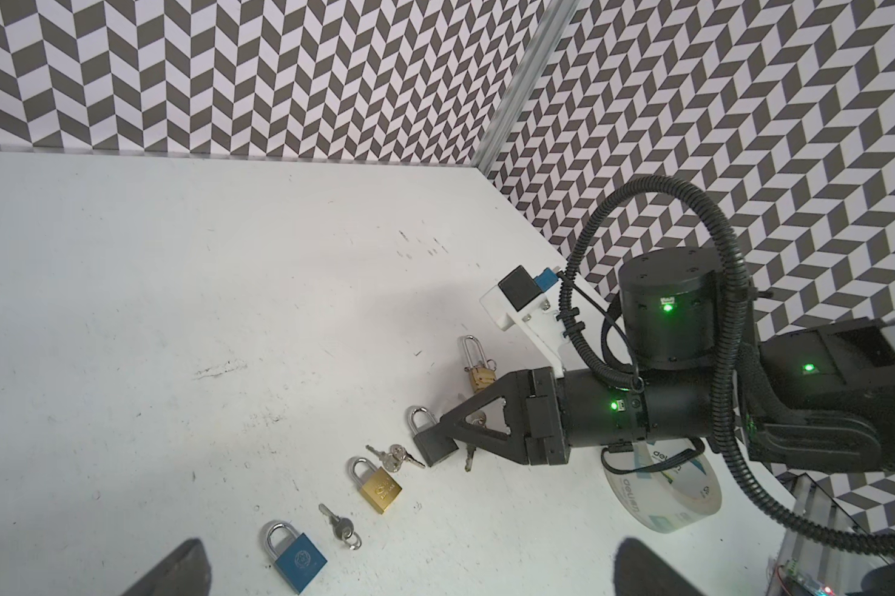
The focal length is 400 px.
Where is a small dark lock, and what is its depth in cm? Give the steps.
Location: (437, 446)
Endpoints: (410, 407), (444, 458)
Size in pixels = √((444 − 410)² + (458 − 407)²) = 61 px
Physical size ≈ 5.3 cm
Depth = focal length × physical size / size in pixels = 400 × 5.3 / 61 = 34.8 cm
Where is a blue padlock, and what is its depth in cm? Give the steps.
Location: (300, 562)
Endpoints: (270, 526), (313, 577)
Size in pixels = √((313 − 270)² + (577 − 526)²) = 67 px
Physical size ≈ 4.2 cm
Depth = focal length × physical size / size in pixels = 400 × 4.2 / 67 = 25.1 cm
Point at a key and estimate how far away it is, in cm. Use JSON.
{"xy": [344, 527], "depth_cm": 29.2}
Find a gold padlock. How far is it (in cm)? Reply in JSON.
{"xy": [380, 488], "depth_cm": 31.3}
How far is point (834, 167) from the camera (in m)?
0.507
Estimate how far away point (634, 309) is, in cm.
26.3
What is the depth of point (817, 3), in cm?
48.8
